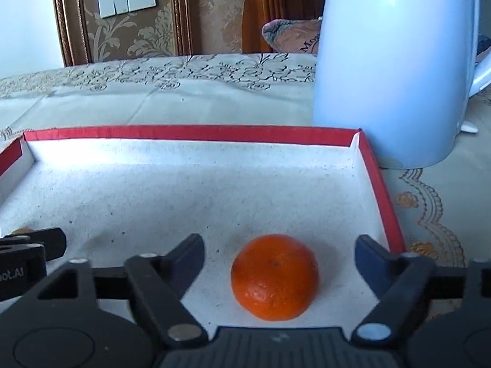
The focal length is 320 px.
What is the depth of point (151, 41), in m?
0.888
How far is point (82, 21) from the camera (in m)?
0.710
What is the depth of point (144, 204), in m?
0.215
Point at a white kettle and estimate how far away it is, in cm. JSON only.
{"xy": [396, 71], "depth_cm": 23.1}
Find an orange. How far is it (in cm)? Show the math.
Pixel: (276, 269)
Endpoints: (230, 277), (318, 277)
Span in pixels = 318 - 230 = 88 px
Real span ~ 4.1 cm
Depth = focal length * real span / span in pixels = 320 * 4.1 / 88 = 14.9 cm
